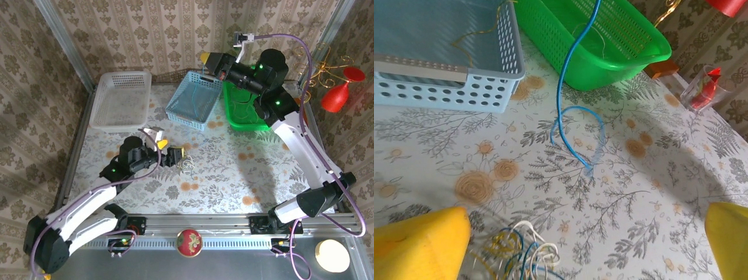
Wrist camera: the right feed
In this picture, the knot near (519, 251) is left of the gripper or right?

left

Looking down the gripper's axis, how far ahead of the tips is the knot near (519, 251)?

roughly 10.3 centimeters

